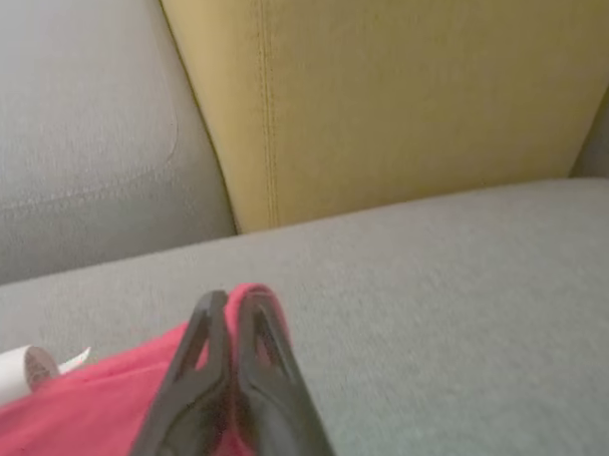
The surface at (491,12) — depth in centimetres?
34.1 centimeters
Compute the depth of the surface at (546,453) in camera coordinates. Give it in centimetres.
18.6 centimeters
Which is closer to the camera if you compare the surface at (312,93) and the surface at (413,167)?
The surface at (312,93)
Which lies at a shorter distance from the camera: the surface at (389,212) or the surface at (600,122)?
The surface at (389,212)
